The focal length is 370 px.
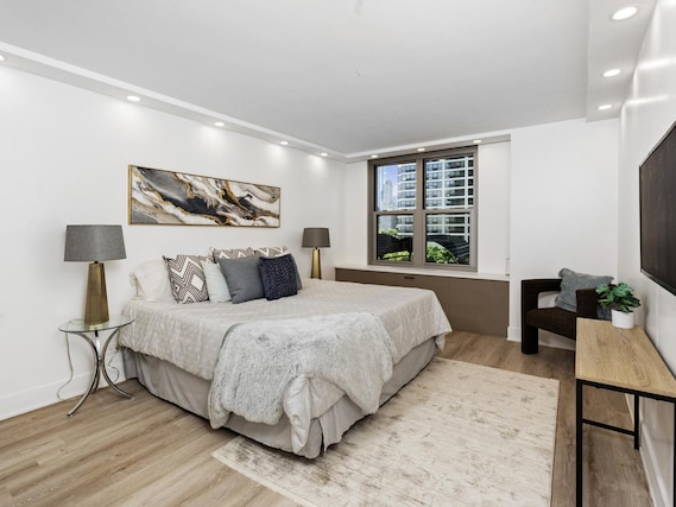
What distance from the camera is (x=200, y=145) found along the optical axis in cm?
379

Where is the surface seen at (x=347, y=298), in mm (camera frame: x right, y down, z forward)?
(86, 410, 3354)

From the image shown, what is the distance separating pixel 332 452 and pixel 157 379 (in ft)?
5.18

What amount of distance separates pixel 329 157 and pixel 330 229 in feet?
3.55

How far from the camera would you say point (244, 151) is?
4.25 m

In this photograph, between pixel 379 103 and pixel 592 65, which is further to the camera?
pixel 379 103

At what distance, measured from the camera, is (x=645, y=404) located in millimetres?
2073

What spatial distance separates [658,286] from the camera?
184cm

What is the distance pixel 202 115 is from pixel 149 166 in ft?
2.35

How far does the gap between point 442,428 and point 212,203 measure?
3004 millimetres

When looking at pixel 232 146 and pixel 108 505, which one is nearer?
pixel 108 505

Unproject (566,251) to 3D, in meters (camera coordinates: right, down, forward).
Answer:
(2.47, -0.03, 4.00)

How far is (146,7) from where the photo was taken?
1.99m

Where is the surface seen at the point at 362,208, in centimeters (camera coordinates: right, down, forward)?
(40, -72, 591)

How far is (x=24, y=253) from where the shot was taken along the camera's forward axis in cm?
265

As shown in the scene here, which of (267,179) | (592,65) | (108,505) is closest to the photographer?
(108,505)

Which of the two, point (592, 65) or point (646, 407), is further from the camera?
point (592, 65)

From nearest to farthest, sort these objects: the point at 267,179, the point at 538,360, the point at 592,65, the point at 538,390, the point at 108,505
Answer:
1. the point at 108,505
2. the point at 592,65
3. the point at 538,390
4. the point at 538,360
5. the point at 267,179

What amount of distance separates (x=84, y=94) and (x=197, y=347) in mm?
2245

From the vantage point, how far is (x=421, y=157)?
5.32 metres

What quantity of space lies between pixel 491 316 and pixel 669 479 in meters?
2.97

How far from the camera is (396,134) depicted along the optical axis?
14.8ft

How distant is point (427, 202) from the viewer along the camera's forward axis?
540cm
